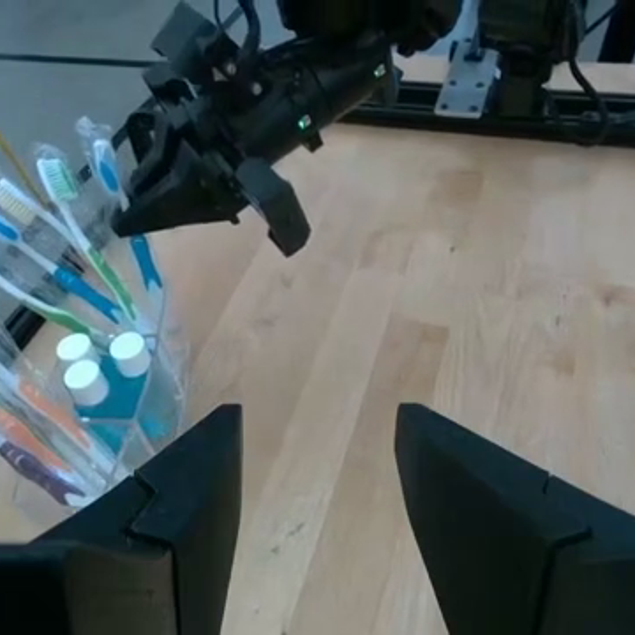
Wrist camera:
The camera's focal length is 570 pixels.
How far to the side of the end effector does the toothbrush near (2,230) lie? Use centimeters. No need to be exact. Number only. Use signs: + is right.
-18
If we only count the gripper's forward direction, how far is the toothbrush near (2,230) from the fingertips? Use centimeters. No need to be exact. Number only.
26
